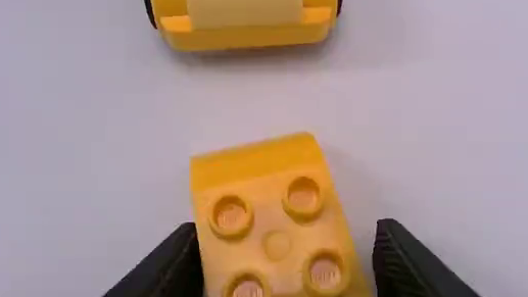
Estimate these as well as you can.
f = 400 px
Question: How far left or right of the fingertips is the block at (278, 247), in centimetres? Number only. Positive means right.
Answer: -0.3

